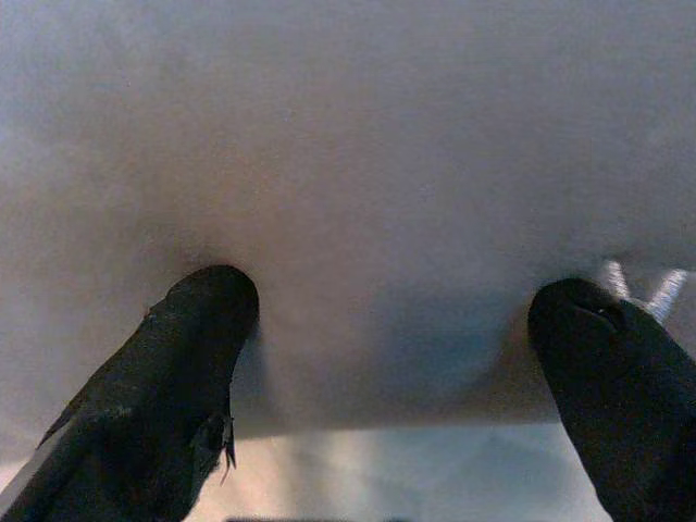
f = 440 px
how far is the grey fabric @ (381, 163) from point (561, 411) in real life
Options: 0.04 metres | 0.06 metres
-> 0.06 metres
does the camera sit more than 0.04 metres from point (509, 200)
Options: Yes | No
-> Yes
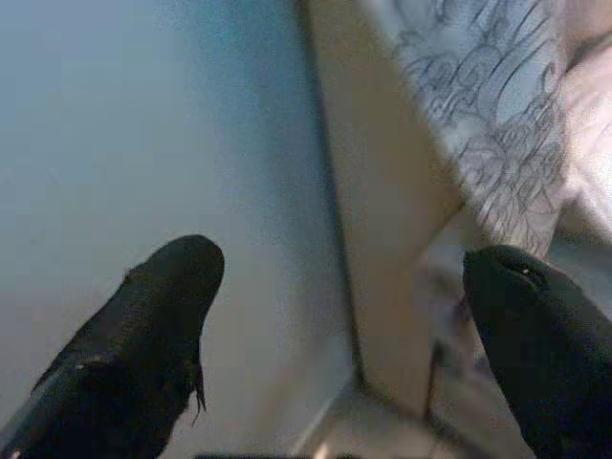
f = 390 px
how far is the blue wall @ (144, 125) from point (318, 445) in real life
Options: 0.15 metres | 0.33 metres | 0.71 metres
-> 0.71 metres
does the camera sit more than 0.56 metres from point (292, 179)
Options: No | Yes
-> No
